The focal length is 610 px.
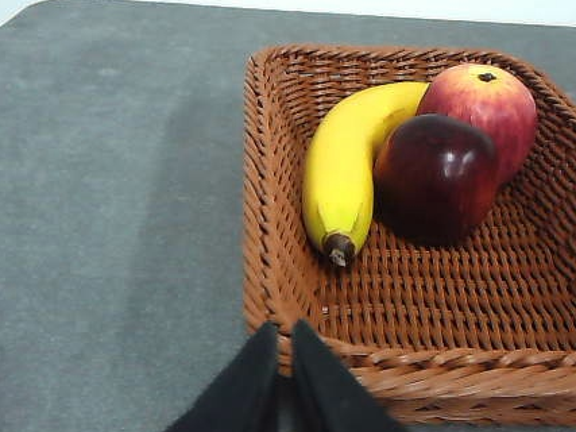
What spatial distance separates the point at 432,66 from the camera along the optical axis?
42.6 centimetres

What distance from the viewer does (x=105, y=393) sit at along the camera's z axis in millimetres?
254

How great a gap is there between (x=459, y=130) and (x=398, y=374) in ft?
0.505

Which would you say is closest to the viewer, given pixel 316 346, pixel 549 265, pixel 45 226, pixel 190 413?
pixel 190 413

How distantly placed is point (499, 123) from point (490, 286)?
0.300ft

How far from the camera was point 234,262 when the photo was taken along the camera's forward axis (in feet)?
1.071

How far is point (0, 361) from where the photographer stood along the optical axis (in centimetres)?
26.4

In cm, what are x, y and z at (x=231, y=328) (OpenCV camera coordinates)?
(-2.6, 5.2, 28.6)

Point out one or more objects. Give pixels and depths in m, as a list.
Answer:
- basket (478,373): 0.196 m
- banana (346,164): 0.315 m
- red-orange apple (480,104): 0.334 m
- dark maroon fruit (435,174): 0.298 m

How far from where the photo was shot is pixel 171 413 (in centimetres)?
24.8

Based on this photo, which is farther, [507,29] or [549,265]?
[507,29]

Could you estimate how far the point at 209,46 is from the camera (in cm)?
59.3

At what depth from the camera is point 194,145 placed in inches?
16.93

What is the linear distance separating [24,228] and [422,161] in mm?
218

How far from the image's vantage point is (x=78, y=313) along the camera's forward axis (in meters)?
0.290

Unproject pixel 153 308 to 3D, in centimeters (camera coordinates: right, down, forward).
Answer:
(-6.4, 4.4, 29.5)

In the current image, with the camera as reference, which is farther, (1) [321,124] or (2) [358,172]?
(1) [321,124]

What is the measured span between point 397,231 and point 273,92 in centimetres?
12.6
